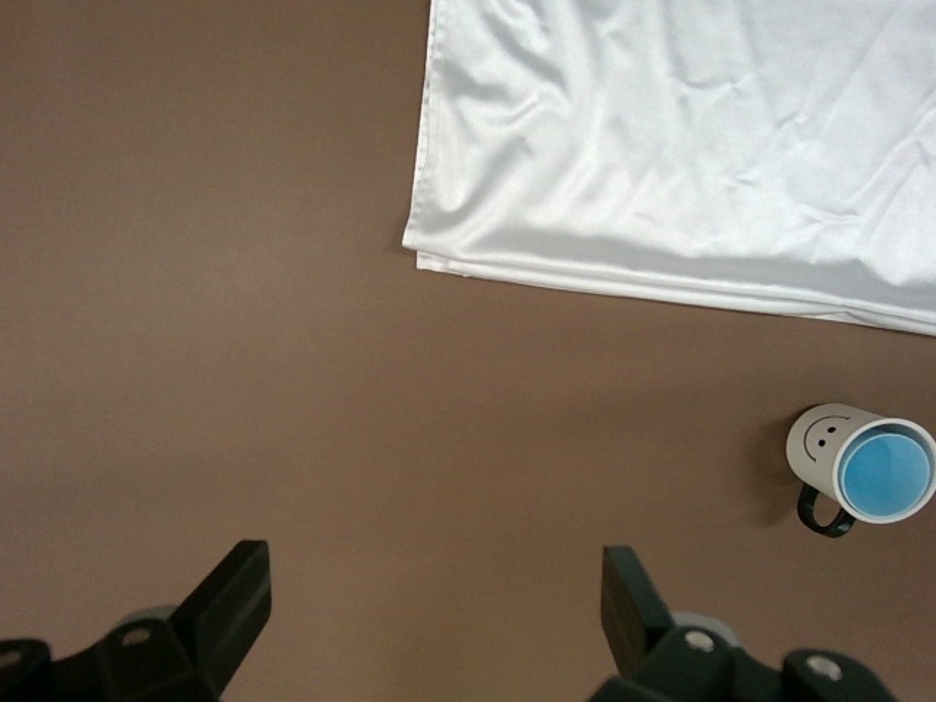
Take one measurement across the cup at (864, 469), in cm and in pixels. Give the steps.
Physical size: about 10.3 cm
Endpoints: (853, 408), (874, 523)
Size in pixels = sqrt((874 - 853)^2 + (523 - 408)^2) = 117 px
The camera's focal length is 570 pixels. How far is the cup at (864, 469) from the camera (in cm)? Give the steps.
Depth = focal length * physical size / size in pixels = 570 * 10.3 / 117 = 50.2 cm
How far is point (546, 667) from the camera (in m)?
0.605
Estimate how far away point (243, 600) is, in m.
0.135
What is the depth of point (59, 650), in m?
0.599
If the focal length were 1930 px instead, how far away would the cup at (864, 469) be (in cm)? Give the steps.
Depth = focal length * physical size / size in pixels = 1930 * 10.3 / 117 = 169.9 cm
